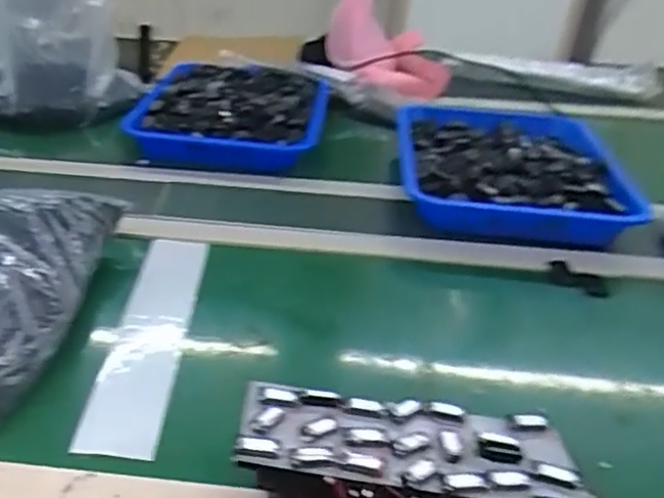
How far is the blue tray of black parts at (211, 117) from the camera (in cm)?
100.6
